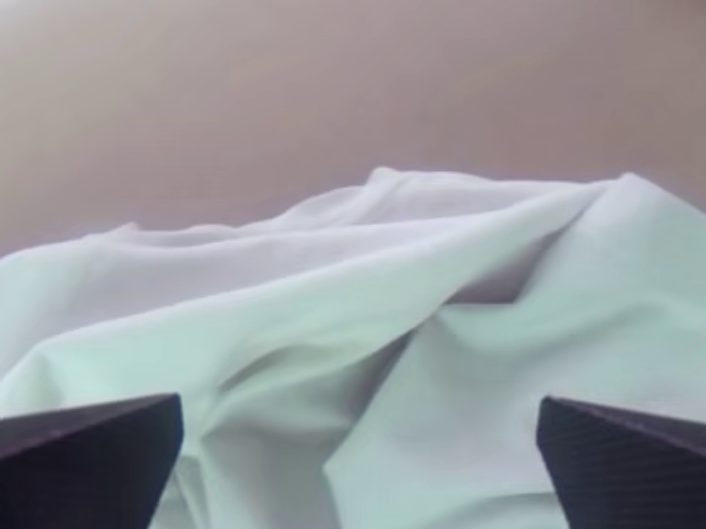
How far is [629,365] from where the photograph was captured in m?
0.178

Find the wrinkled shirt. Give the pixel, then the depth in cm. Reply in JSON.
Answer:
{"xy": [471, 390], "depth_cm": 19.2}

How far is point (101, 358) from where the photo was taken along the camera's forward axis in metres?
0.184

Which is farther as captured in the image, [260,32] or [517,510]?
[260,32]

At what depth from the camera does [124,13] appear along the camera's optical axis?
1.250 feet

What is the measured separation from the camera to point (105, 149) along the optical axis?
1.073 feet

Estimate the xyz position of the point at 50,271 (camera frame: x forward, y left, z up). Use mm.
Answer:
(238, 129, -3)

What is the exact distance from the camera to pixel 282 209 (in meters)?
0.318

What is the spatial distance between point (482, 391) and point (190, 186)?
7.95 inches

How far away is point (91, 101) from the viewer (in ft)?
1.126

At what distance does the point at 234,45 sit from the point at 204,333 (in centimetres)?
25.0

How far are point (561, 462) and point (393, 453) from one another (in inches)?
4.25

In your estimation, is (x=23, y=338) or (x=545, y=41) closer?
(x=23, y=338)

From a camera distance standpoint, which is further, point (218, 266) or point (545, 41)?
point (545, 41)

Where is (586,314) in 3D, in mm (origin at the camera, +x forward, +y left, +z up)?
(178, -72, -15)

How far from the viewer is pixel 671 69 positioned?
40.8cm

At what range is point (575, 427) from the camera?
95mm

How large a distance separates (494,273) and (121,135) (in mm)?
244
